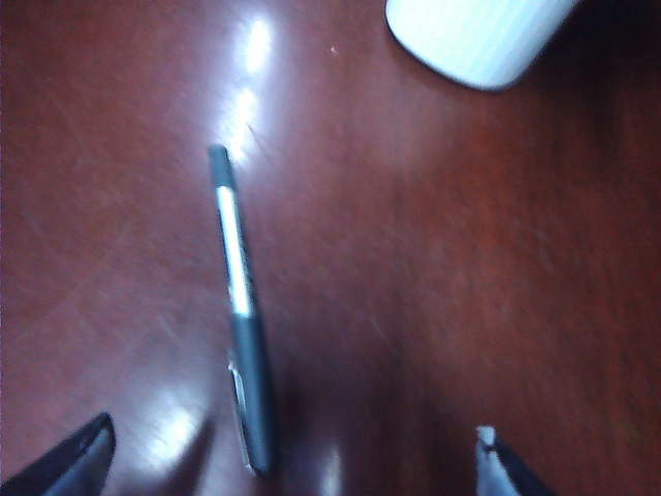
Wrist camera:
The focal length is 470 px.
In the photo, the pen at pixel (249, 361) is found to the left of the gripper.
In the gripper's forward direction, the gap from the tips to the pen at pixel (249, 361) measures 7.4 cm.
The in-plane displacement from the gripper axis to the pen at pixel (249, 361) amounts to 2.6 cm left and 4.7 cm down.
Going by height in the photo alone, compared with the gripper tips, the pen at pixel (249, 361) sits higher.
